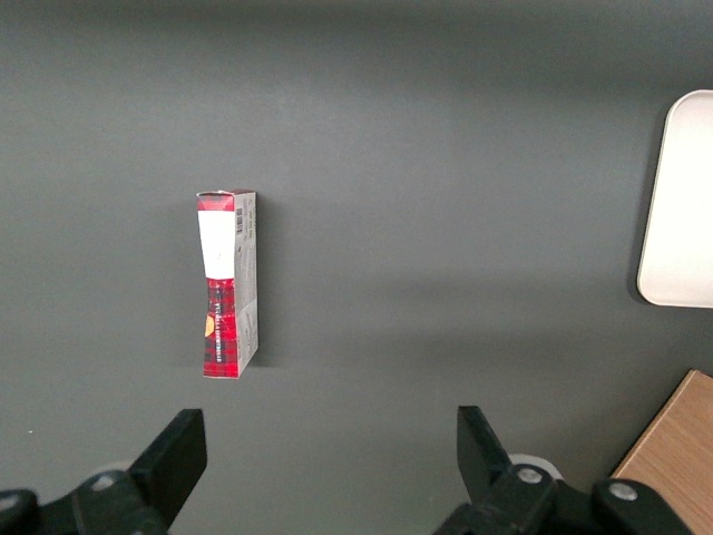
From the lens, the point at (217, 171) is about 51.2 cm away.
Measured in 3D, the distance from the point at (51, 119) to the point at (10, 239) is 15.6 cm.
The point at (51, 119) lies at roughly 50.1 cm from the camera.
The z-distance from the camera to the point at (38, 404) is 57.2 cm.
